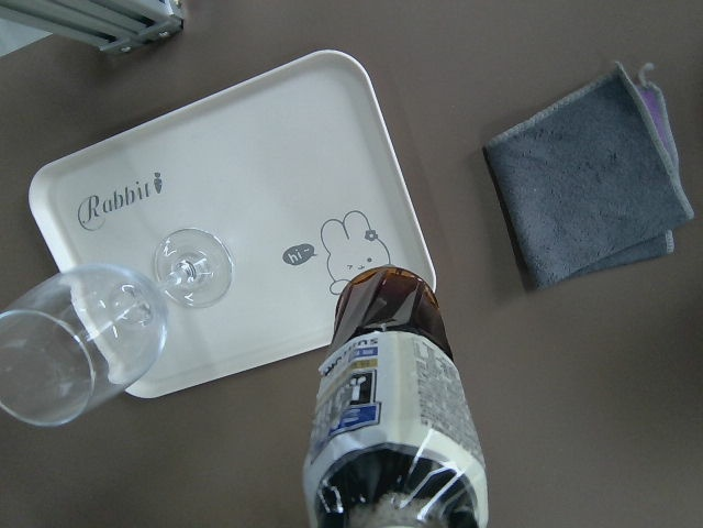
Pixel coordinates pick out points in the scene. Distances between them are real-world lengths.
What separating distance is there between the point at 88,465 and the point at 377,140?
427 mm

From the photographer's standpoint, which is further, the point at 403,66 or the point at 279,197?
the point at 279,197

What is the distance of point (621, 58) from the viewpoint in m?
0.374

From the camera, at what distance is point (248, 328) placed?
0.455 m

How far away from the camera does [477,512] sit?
110 millimetres

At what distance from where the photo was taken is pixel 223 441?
48.5 cm

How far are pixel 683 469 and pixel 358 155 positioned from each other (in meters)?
0.395

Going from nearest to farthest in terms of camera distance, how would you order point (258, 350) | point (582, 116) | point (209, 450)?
point (582, 116)
point (258, 350)
point (209, 450)

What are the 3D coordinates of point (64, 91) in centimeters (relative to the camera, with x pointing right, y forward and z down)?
(-24.0, 42.1, -14.1)

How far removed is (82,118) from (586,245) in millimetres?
424

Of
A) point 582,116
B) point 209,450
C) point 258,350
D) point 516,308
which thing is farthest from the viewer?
point 209,450

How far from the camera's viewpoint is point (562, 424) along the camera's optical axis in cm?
44.7

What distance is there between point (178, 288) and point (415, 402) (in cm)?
37.0

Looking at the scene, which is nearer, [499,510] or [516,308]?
[516,308]

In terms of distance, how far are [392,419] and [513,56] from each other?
345 mm

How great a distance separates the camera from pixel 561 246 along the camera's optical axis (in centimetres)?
39.9

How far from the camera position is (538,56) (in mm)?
380

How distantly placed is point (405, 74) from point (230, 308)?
0.809ft

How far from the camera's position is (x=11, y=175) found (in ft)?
1.452

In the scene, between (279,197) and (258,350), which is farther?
(258,350)

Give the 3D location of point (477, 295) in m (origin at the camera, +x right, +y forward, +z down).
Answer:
(0.105, 0.428, 0.028)

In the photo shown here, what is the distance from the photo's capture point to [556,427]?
0.448 m

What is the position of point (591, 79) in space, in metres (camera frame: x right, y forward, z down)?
(0.179, 0.380, -0.137)
